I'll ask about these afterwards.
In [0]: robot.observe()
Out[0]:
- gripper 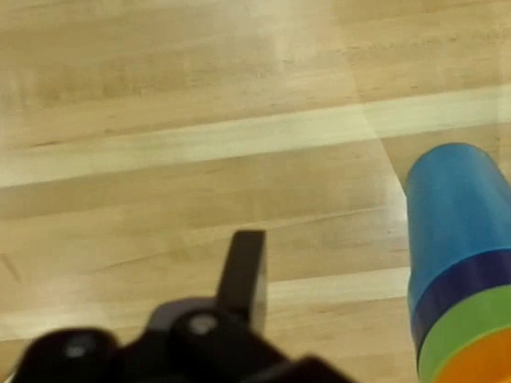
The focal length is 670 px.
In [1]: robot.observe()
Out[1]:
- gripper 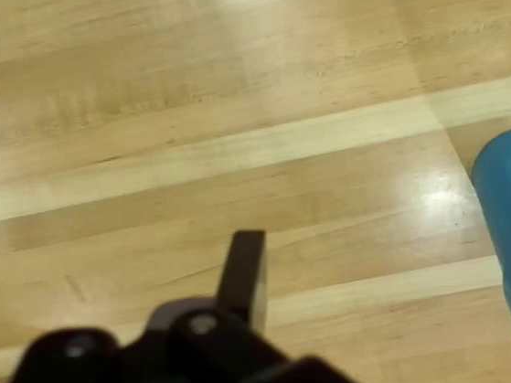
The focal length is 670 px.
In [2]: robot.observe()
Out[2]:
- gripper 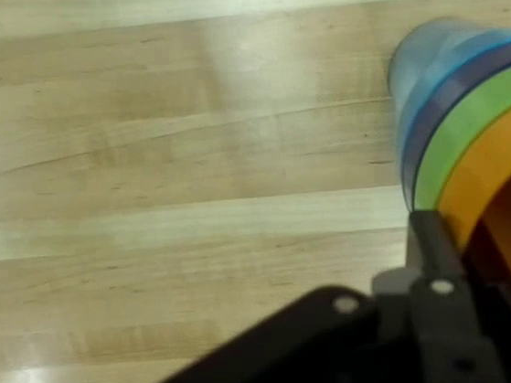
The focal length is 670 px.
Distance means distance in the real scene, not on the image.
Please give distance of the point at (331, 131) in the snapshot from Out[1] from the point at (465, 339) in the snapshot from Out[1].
20.1 cm
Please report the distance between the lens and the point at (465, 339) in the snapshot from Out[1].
50.5 cm
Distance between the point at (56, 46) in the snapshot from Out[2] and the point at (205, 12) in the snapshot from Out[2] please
8.6 cm
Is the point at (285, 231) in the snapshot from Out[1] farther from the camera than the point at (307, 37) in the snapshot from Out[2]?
yes
